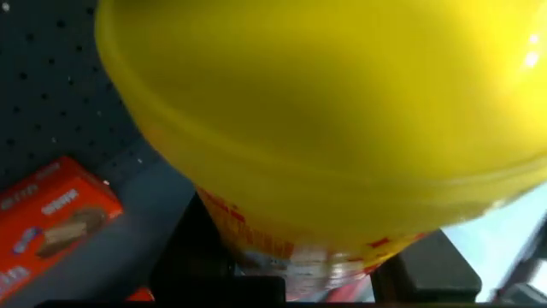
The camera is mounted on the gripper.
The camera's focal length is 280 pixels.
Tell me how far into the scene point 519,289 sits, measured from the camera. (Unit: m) 0.419 m, roughly.
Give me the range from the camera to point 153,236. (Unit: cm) Approximately 34.8 cm.
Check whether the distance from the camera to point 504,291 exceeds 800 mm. No.
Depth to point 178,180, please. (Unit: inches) It's roughly 15.4 in from the lens.
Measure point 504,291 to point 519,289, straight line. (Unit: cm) Just about 2.2 cm.
